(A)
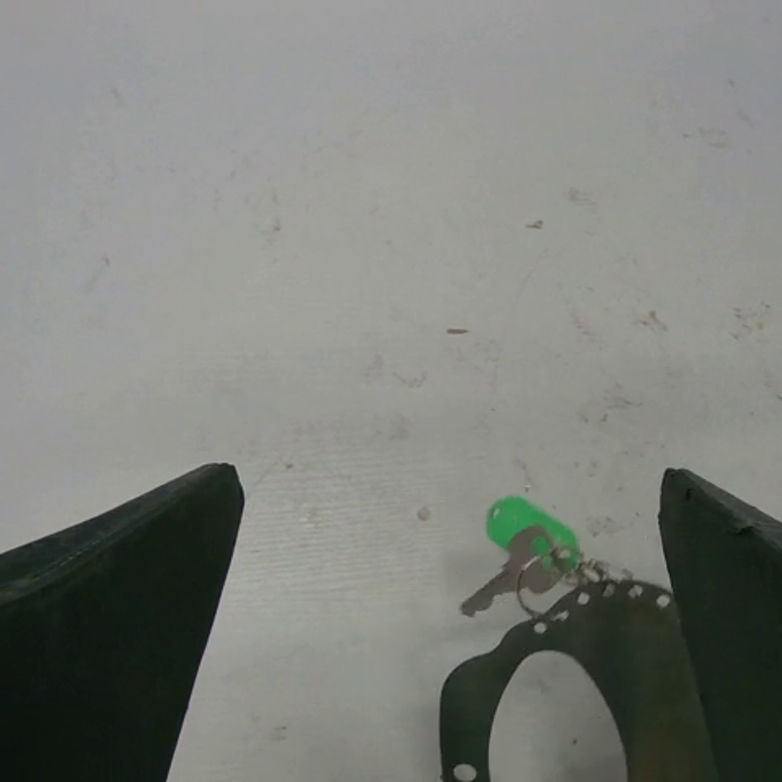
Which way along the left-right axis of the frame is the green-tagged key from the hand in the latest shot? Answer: right
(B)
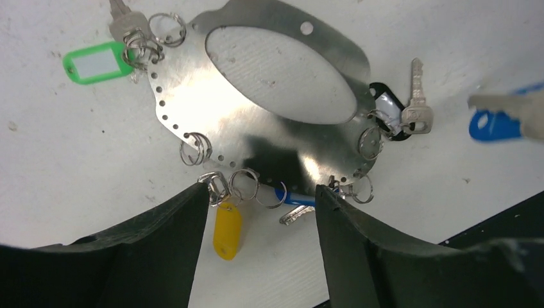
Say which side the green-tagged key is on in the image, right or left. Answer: left
